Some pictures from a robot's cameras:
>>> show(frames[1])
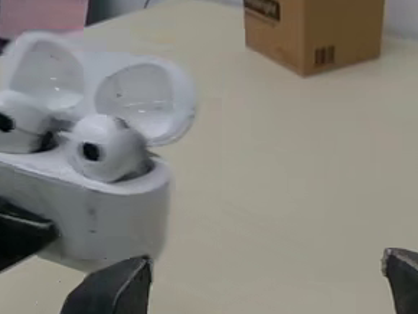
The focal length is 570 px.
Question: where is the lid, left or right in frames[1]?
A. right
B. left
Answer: B

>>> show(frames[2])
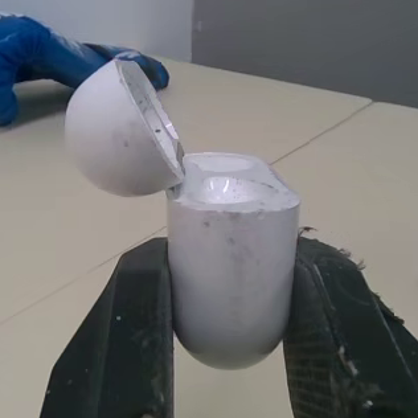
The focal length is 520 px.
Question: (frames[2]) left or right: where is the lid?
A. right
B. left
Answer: B

